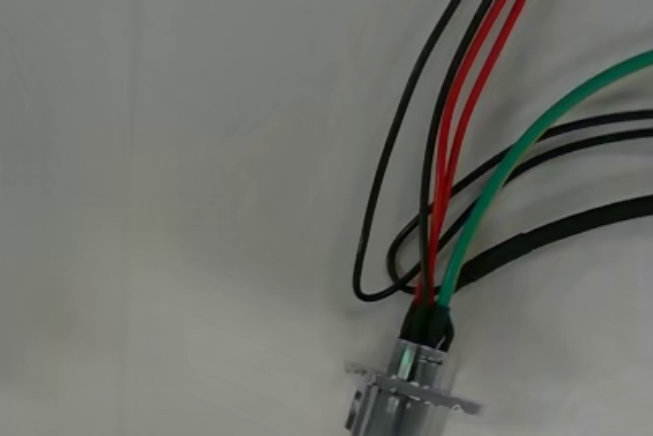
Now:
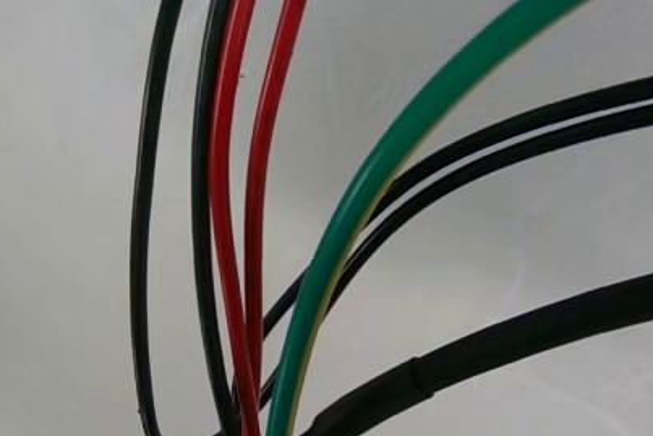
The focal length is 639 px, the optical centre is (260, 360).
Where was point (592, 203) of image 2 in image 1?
out of view
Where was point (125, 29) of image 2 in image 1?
[269, 421]
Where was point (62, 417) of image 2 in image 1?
out of view
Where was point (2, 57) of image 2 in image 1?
out of view
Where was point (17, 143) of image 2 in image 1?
out of view
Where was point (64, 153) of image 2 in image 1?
out of view
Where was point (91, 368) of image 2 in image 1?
out of view
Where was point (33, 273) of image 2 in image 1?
out of view
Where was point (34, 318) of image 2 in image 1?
out of view
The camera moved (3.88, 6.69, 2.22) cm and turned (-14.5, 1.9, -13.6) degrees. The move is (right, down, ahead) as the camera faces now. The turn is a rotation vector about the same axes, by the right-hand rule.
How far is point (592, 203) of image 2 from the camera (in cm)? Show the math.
Same point in image 1: out of view, so can't triangulate
Depth ≈ 14.4 cm
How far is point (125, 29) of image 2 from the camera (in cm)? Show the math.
Same point in image 1: (269, 421)
Lens distortion: small
Corrected for the turn = (269, 421) rotated by (14.5, -1.9, 13.6) degrees = (252, 258)
Shift in y = 258 - 29 = 229 px
Pixels from centre = 258 - 360 = -102 px
Depth = (focal length · move down - pixels from centre · move ahead) / shift = (639 · 6.69 - (-102) · 2.22) / 229 = (4274.91 - (-226.44)) / 229 = 4501.35 / 229 = 19.7 cm
